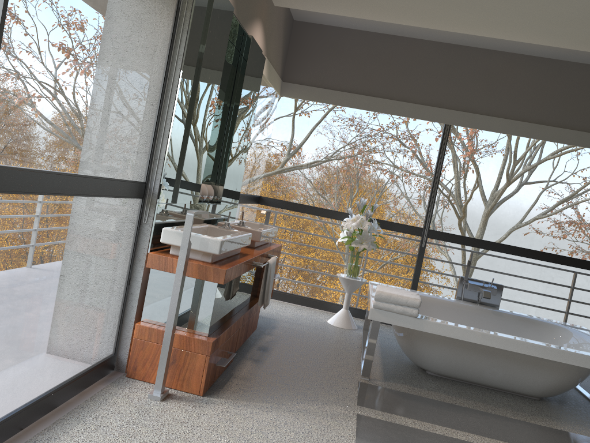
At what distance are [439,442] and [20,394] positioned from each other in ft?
12.2

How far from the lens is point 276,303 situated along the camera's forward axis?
543cm

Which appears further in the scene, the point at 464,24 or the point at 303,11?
the point at 303,11

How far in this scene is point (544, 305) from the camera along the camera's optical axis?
6674mm

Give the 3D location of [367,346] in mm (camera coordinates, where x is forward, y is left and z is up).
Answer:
(3560, -508, -909)

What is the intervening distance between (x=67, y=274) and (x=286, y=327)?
224 centimetres

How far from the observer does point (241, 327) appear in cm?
347

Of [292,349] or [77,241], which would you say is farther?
[77,241]

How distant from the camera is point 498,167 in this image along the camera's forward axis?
686cm

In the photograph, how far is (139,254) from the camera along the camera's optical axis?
286cm

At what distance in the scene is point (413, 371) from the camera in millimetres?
3969

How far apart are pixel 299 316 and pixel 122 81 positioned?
10.2 ft

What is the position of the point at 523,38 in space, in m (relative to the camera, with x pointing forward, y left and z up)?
(4.20, -1.88, 1.46)

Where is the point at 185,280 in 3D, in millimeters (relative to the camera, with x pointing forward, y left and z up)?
(2846, 608, -354)

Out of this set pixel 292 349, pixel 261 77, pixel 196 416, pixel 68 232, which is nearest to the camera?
pixel 196 416

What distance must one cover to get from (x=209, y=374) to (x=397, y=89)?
145 inches

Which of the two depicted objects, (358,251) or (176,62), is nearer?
(176,62)

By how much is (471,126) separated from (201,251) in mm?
3516

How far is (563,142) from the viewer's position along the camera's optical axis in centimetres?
512

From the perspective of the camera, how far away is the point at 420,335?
3.78m

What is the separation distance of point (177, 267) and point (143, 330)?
473 millimetres

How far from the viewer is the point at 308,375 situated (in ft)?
11.3

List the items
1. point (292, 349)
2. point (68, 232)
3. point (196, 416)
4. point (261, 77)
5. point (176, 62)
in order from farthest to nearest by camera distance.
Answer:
point (68, 232), point (261, 77), point (292, 349), point (176, 62), point (196, 416)
